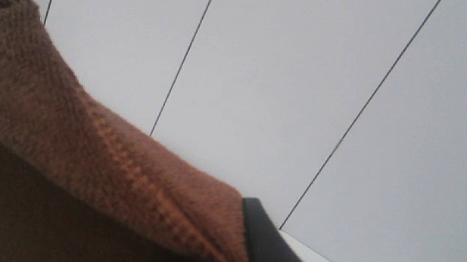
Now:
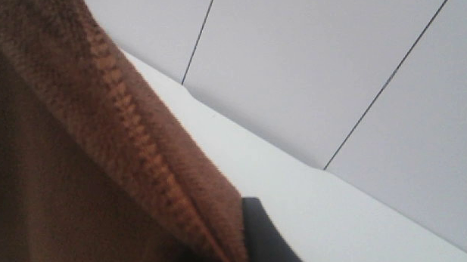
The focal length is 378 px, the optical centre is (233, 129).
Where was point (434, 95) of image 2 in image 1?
[375, 164]
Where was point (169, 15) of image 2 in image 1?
[144, 74]
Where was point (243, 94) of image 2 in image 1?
[208, 149]
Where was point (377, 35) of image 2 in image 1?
[327, 108]
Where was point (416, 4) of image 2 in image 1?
[359, 86]
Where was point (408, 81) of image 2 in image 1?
[353, 150]
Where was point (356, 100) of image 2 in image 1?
[309, 163]
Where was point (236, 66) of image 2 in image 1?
[203, 124]
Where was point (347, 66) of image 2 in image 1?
[302, 133]
